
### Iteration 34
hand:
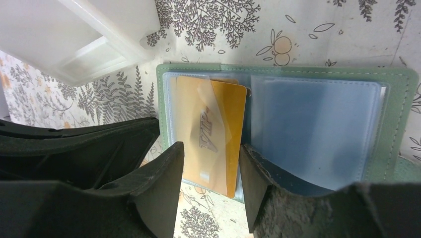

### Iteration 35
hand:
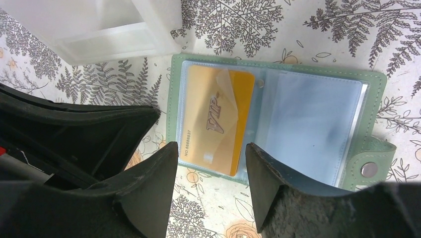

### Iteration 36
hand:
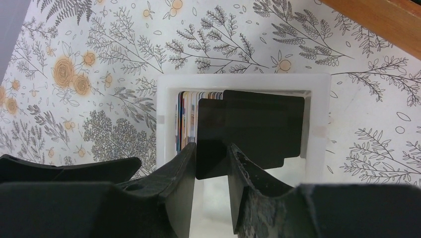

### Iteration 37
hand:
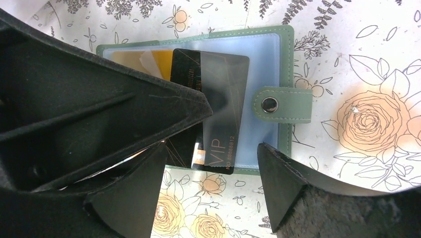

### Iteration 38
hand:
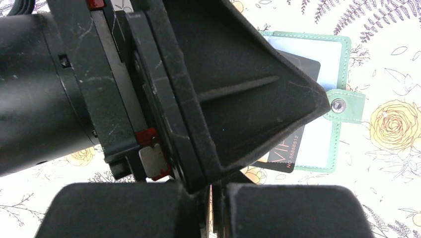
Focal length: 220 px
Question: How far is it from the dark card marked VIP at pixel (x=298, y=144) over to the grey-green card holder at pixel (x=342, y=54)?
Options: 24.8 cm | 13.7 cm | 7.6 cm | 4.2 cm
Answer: 7.6 cm

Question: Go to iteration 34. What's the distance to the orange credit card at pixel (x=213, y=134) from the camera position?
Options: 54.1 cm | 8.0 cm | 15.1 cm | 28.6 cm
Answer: 15.1 cm

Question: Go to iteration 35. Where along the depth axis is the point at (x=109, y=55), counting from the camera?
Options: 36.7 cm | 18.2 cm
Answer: 18.2 cm

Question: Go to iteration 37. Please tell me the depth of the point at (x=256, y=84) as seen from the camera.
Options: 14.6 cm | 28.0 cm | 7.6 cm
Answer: 14.6 cm

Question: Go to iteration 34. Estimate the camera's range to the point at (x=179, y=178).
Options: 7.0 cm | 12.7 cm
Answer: 12.7 cm

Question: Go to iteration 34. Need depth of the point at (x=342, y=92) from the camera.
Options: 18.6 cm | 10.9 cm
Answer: 10.9 cm

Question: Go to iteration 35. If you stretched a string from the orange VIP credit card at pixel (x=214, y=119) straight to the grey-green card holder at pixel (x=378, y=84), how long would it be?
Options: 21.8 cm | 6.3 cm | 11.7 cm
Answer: 11.7 cm

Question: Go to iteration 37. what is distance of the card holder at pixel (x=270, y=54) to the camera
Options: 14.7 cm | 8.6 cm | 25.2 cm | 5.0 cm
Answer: 14.7 cm

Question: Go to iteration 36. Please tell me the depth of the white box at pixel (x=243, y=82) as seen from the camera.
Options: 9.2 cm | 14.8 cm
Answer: 14.8 cm

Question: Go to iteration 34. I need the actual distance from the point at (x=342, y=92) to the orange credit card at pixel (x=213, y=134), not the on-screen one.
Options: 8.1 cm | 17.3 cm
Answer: 8.1 cm

